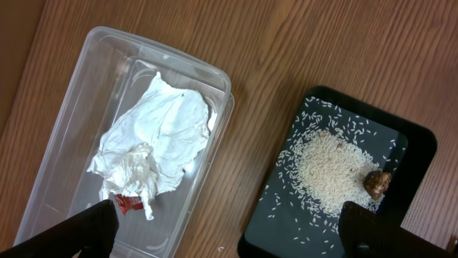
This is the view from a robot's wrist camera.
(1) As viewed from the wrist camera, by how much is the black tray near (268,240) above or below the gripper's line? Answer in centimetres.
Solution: 24.0 centimetres down.
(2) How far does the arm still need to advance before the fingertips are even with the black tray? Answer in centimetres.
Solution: 18.6 centimetres.
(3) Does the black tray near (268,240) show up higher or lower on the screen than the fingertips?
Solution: Lower.
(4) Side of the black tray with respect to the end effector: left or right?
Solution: Right.
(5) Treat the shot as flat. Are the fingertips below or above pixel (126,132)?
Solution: Below.
